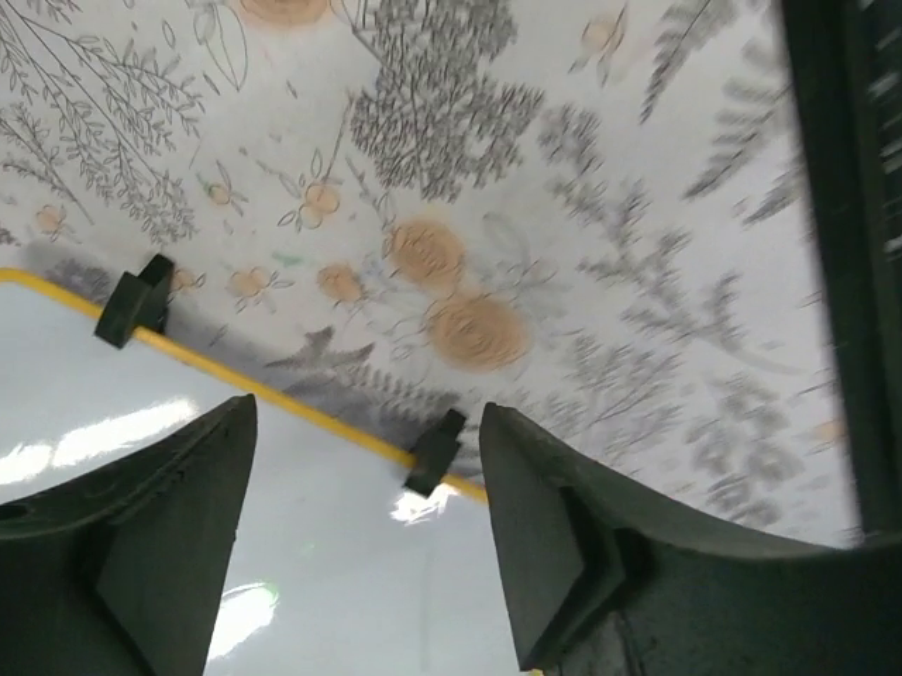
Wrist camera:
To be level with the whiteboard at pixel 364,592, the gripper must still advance 0.6 centimetres.
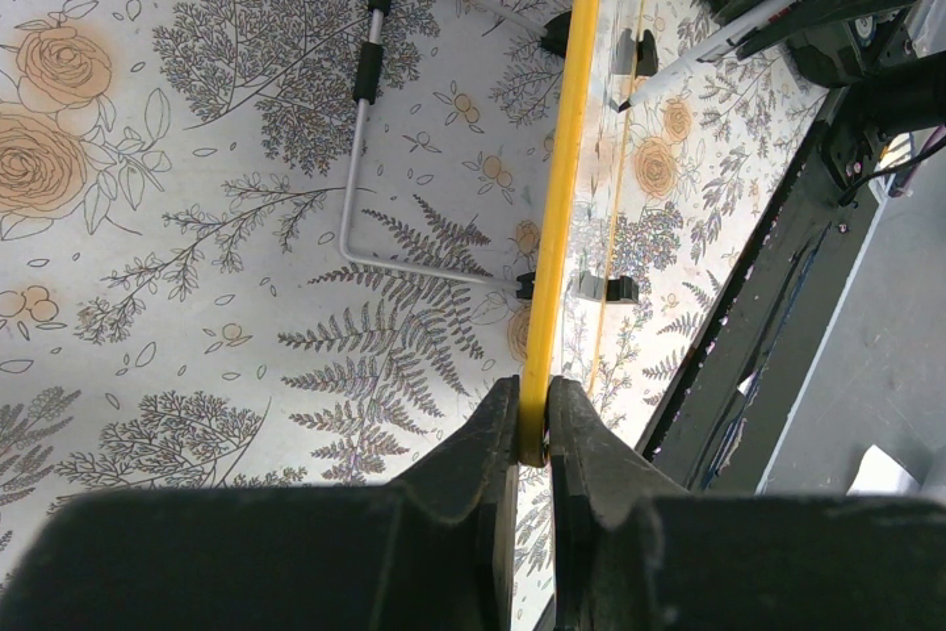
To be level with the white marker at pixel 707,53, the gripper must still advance 15.2 centimetres.
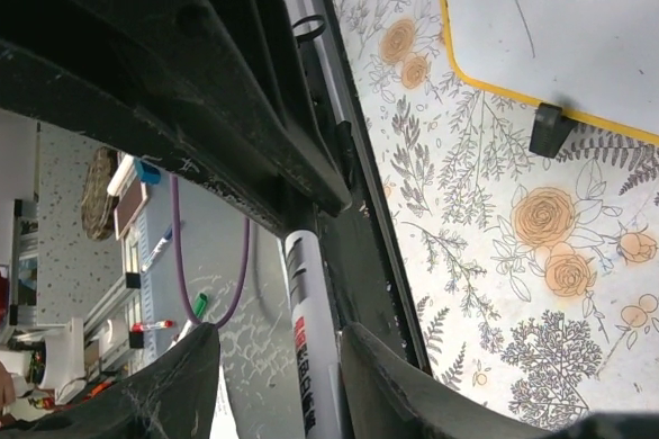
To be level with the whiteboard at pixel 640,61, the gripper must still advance 14.3 centimetres.
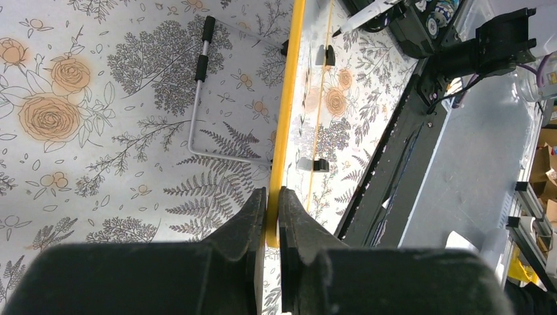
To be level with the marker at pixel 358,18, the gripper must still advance 12.5 centimetres.
